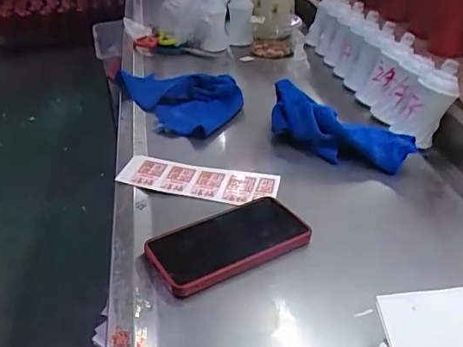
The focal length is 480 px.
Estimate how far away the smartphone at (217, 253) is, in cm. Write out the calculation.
Opposite edges: (158, 274), (295, 214)
Real size across the line of sight ≈ 15.8 cm
Size in pixels = √((295 − 158)² + (274 − 214)²) = 150 px
Distance = focal length × real size / size in pixels = 480 × 15.8 / 150 = 50.6 cm
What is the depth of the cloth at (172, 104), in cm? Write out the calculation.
Opposite edges: (117, 83), (239, 87)
Real size across the line of sight ≈ 20.9 cm
Size in pixels = √((239 − 117)² + (87 − 83)²) = 122 px
Distance = focal length × real size / size in pixels = 480 × 20.9 / 122 = 82.2 cm
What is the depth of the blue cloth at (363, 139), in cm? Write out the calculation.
Opposite edges: (274, 85), (416, 150)
Real size across the line of sight ≈ 22.4 cm
Size in pixels = √((416 − 274)² + (150 − 85)²) = 156 px
Distance = focal length × real size / size in pixels = 480 × 22.4 / 156 = 68.9 cm
